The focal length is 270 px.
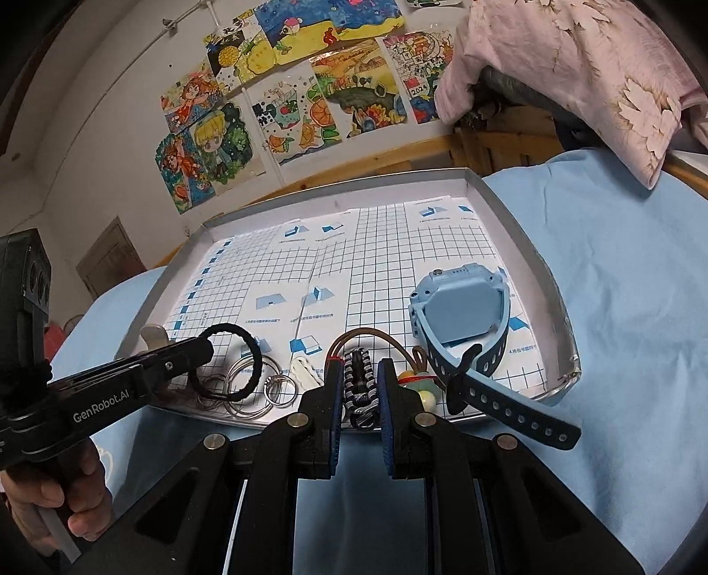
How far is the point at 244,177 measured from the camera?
966mm

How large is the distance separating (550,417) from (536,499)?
0.026 m

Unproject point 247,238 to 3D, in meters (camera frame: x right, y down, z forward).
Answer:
(-0.137, -0.077, 0.321)

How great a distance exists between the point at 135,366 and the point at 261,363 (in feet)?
0.276

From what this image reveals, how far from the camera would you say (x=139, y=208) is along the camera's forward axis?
103.7 cm

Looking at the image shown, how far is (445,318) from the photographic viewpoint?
0.449 feet

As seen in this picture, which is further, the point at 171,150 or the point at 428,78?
the point at 171,150

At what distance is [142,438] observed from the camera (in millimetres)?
155

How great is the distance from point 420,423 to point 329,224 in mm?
248

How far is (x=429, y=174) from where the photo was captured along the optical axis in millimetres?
272

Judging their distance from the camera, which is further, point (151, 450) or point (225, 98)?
point (225, 98)

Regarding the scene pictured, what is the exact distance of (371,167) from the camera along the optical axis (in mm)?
891

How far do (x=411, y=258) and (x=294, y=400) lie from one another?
0.138 metres

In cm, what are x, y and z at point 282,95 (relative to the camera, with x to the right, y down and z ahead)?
(-27.2, -75.5, 77.6)

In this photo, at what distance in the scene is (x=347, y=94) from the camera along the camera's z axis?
0.774 m

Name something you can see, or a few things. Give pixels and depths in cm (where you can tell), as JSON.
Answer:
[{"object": "black-and-white braided bracelet", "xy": [361, 376]}, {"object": "blue watch", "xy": [460, 314], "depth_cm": 13.6}, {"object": "blue sheet", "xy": [620, 310]}]

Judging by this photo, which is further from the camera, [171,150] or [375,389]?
[171,150]

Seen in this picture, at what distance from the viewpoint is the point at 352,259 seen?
233 millimetres
